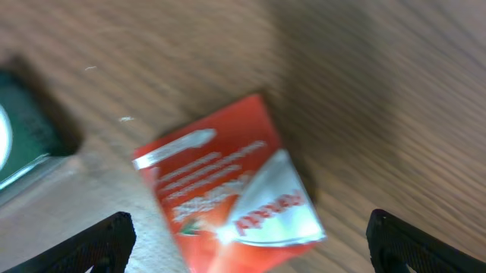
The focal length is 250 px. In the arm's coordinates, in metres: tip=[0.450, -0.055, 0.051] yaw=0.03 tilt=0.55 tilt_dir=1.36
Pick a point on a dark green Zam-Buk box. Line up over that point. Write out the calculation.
Dark green Zam-Buk box: at (34, 150)
Going straight down, the gripper lands at: (234, 206)
Gap right in the picture ≈ -0.104 m
Gap up in the picture ≈ 0.028 m
Picture right, in the arm's axes = (cos(yaw), sin(yaw)) = (cos(0.03), sin(0.03)) = (1.000, 0.030)
Picture up, in the arm's axes = (-sin(yaw), cos(yaw)) = (-0.030, 1.000)
Move = gap right · picture right + gap up · picture up = -0.104 · (1.000, 0.030) + 0.028 · (-0.030, 1.000) = (-0.105, 0.025) m
Goal = tip + move = (0.450, -0.055) + (-0.105, 0.025) = (0.345, -0.030) m
Distance to move = √((-0.105)² + 0.025²) = 0.108 m
Lined up to begin with (within 0.02 m)? 0.108 ≥ 0.02, so no
